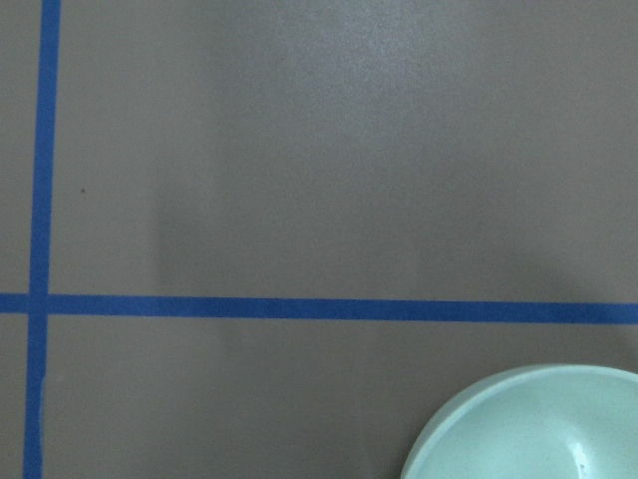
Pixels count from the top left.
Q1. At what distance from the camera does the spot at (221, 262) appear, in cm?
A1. 22.7 cm

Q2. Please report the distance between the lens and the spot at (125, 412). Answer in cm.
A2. 22.8 cm

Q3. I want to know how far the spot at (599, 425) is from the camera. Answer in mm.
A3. 205 mm

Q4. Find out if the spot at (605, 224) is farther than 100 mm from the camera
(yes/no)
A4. Yes

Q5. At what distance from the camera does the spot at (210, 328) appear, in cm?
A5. 22.7 cm

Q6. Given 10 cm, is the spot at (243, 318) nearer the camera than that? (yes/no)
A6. No

